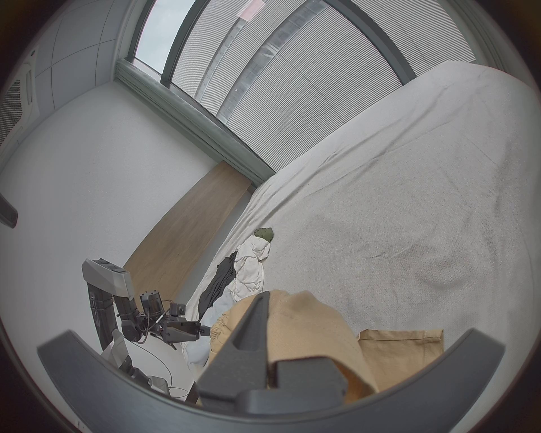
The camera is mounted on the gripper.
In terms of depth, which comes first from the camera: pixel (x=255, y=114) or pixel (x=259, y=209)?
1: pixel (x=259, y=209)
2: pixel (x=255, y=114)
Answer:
1
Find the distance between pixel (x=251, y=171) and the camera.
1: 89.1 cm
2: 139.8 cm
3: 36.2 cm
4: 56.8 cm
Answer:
2
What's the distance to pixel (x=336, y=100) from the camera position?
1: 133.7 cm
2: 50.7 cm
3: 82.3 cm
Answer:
3
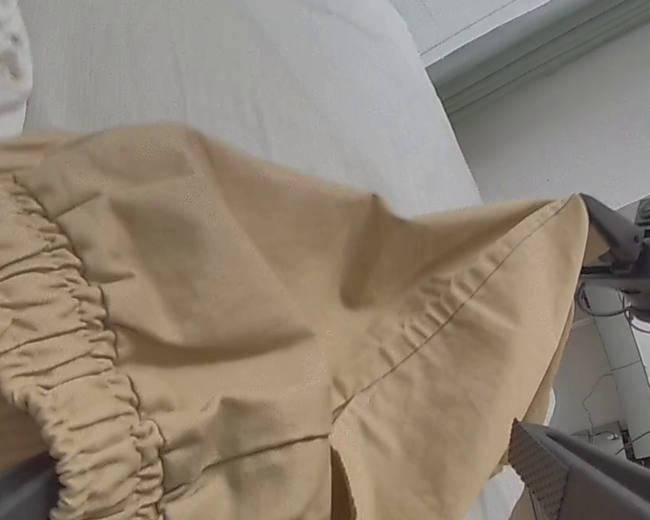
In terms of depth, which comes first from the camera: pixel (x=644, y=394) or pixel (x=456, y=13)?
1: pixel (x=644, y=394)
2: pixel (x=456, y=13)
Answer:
2
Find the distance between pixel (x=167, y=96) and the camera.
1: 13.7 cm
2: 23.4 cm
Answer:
2
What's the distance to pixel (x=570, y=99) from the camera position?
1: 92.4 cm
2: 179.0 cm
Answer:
2
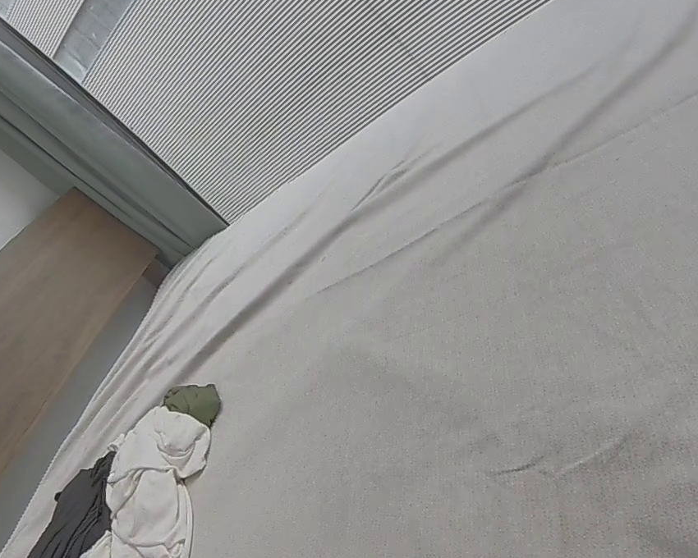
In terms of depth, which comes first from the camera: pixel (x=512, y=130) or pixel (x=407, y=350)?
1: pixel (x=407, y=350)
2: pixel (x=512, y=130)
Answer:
1
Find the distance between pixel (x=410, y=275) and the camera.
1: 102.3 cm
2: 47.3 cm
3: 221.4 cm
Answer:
2
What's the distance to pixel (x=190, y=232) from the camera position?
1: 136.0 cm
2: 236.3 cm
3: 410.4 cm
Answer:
1
